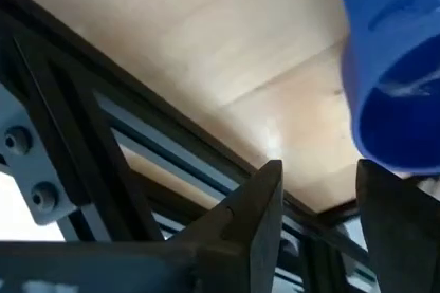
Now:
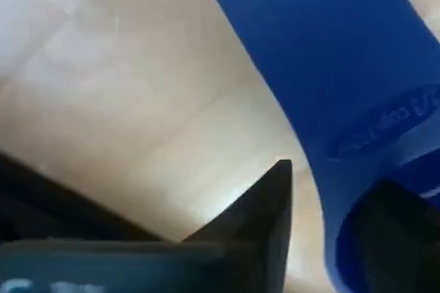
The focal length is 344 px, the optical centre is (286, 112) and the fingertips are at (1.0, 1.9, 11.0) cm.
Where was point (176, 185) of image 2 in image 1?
[199, 59]
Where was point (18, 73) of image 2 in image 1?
out of view
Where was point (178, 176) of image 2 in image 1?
[202, 50]
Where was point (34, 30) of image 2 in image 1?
out of view
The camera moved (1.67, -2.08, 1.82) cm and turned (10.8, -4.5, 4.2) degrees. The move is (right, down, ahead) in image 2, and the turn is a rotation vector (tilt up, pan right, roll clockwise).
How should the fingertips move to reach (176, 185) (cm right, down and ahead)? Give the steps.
Same point in image 1: (199, 59)
Lens distortion: small
With the camera's turn undone = (199, 59) rotated by (-10.8, 4.5, -4.2) degrees = (227, 130)
Shift in y = 130 - 185 = -55 px
Pixels from centre = 130 - 112 = 18 px
Depth = (focal length * move down - pixels from centre * move ahead) / shift = (344 * (-2.08) - 18 * 1.82) / (-55) = (-715.52 - 32.76) / (-55) = -748.28 / (-55) = 13.6 cm
Right of the camera = (x - centre x) * depth / focal length = (176 - 286) * 13.6 / 344 = -4.3 cm
Down from the camera = (y - centre y) * depth / focal length = (185 - 112) * 13.6 / 344 = 2.9 cm
From the fingertips = (right, down, depth) - fingertips = (-4.3, 2.9, 13.6) - (1.0, 1.9, 11.0) = (-5.3, 1.0, 2.6) cm
Between the fingers? no
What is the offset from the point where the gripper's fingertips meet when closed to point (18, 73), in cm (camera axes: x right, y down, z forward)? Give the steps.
Same point in image 1: out of view, so can't triangulate
Depth by eye: about 9.9 cm
Right of the camera = (x - centre x) * depth / focal length = (18 - 286) * 9.9 / 344 = -7.7 cm
Down from the camera = (y - centre y) * depth / focal length = (73 - 112) * 9.9 / 344 = -1.1 cm
From the fingertips = (right, down, depth) - fingertips = (-7.7, -1.1, 9.9) - (1.0, 1.9, 11.0) = (-8.7, -3.0, -1.1) cm
Between the fingers? no
